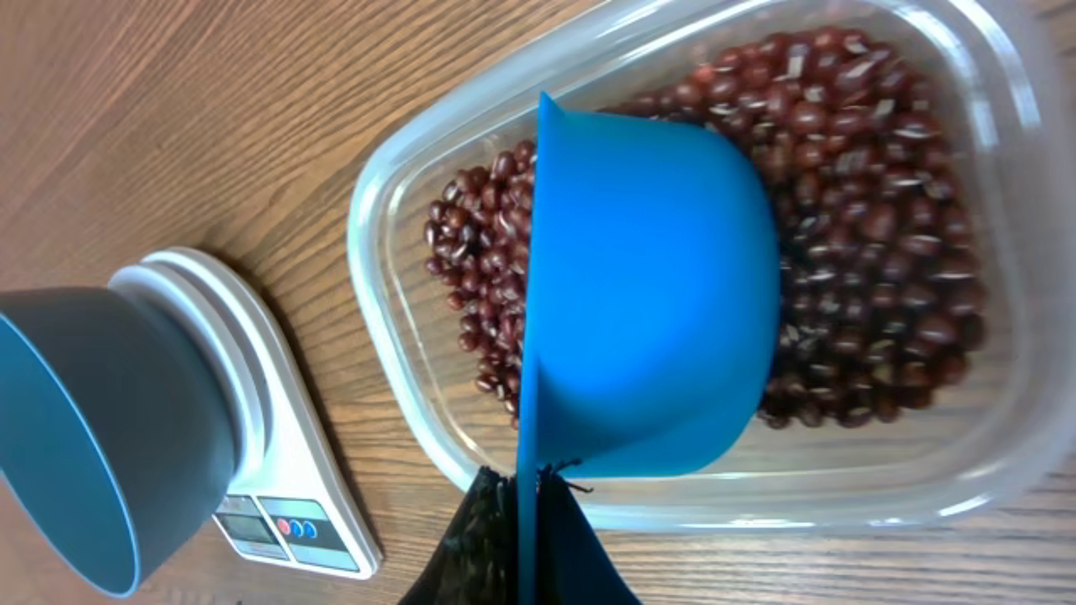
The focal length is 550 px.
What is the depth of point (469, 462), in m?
0.168
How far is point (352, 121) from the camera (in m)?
0.241
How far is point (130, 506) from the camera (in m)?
0.230
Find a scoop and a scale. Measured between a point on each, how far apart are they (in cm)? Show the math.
Scoop: pixel (656, 269), depth: about 9.9 cm
Scale: pixel (290, 520), depth: about 33.7 cm
Offset across the image: about 22.5 cm
Depth offset = 33.7 - 9.9 = 23.8 cm
Distance = sqrt(offset across the image^2 + depth offset^2) = sqrt(22.5^2 + 23.8^2) = 32.8 cm
